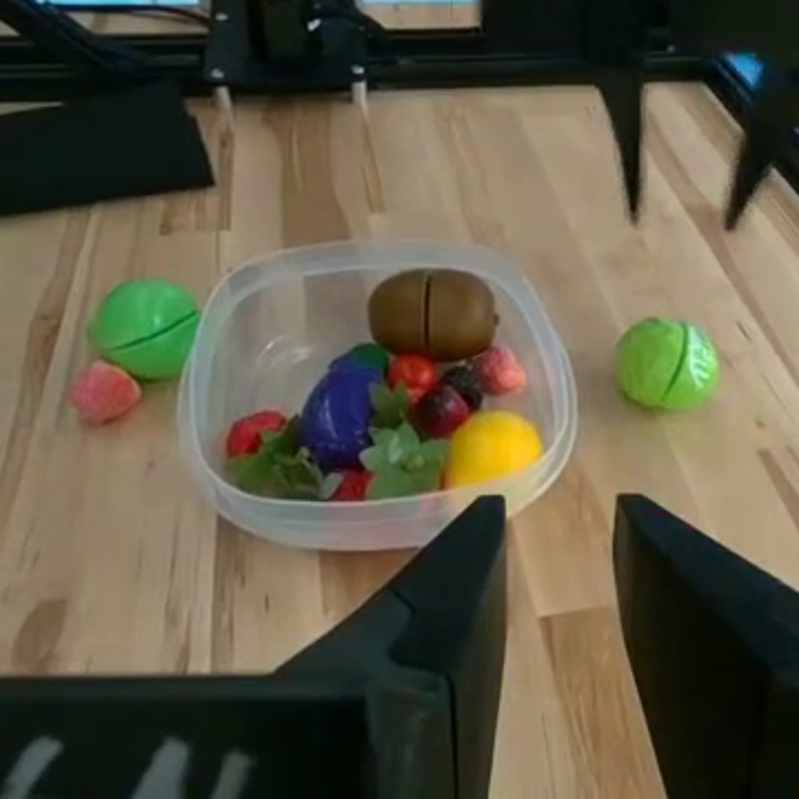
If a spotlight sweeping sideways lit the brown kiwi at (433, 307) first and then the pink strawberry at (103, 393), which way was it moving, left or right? left
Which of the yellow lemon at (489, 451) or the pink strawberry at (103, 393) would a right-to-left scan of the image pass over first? the yellow lemon
